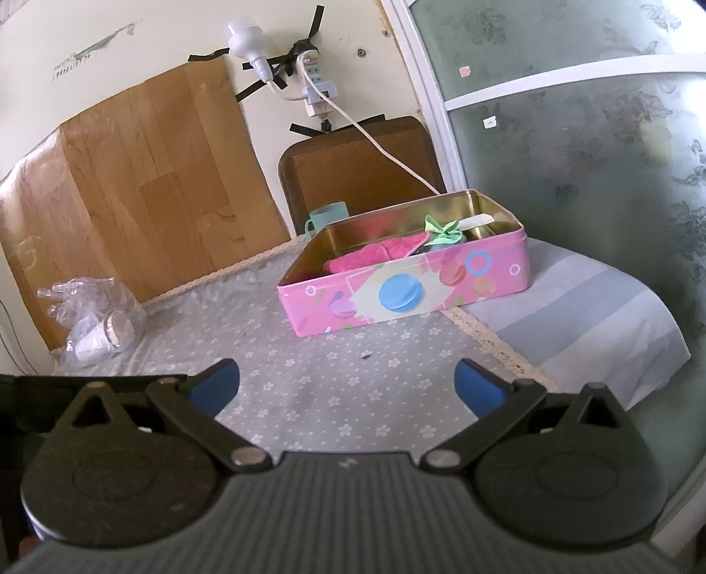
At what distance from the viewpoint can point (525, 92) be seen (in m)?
0.399

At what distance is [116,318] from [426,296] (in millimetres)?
596

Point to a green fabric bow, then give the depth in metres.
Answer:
(441, 230), 0.439 metres

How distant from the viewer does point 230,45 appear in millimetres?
483

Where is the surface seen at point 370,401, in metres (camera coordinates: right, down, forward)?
(0.020, 0.097, 0.260)

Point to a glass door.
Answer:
(596, 155)

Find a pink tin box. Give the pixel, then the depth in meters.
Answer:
[411,292], 0.341 meters

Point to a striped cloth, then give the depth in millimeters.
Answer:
(587, 318), 250 millimeters

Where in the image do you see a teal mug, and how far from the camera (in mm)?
(327, 219), 643 mm

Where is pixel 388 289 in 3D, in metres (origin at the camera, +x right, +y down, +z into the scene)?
(0.044, 0.006, 0.344)

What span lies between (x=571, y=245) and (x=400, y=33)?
23.06 inches

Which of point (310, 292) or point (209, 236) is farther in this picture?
point (209, 236)

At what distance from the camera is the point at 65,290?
0.542 metres

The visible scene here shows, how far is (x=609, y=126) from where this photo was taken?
0.941 feet

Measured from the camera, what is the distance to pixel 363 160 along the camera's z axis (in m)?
0.664

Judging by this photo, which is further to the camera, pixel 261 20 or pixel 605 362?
pixel 261 20

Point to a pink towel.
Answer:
(375, 254)

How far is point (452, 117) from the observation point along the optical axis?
0.623 meters

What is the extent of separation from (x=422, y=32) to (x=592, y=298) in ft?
2.090

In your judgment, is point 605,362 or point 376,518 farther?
point 605,362

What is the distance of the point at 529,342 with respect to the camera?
256mm

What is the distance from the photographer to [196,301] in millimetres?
672

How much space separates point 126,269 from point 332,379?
0.583m
